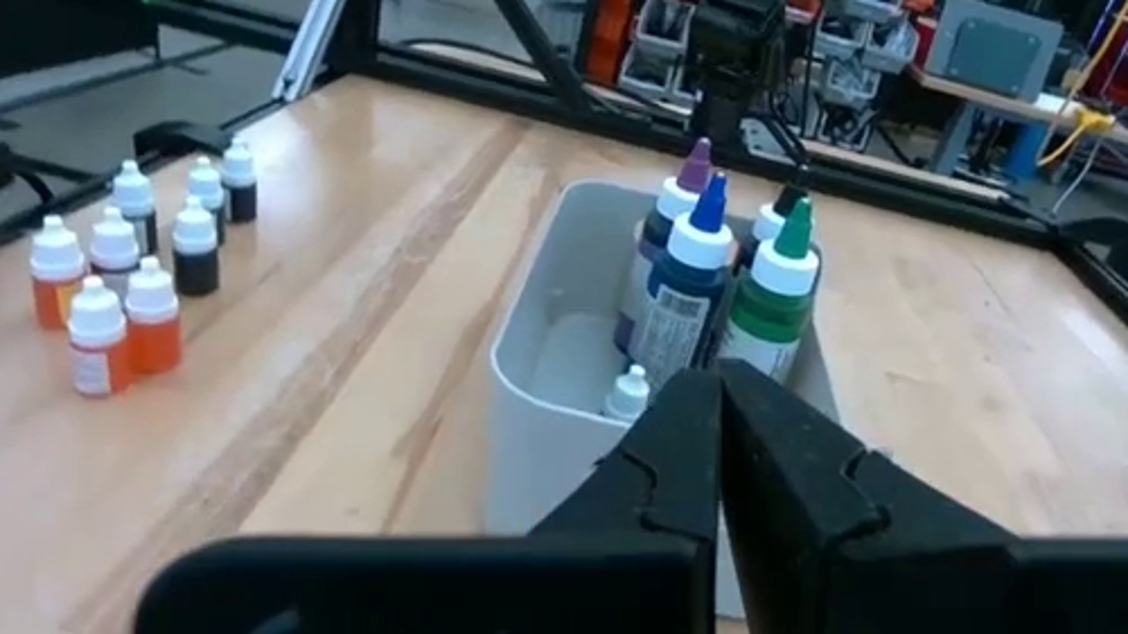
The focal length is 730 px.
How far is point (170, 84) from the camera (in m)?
2.645
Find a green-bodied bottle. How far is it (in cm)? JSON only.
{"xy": [768, 317], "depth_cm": 31.9}
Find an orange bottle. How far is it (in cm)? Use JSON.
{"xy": [152, 303], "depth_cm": 29.1}
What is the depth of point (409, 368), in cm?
34.4
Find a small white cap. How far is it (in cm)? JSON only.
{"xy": [57, 256], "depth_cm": 29.9}
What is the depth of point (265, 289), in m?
0.370
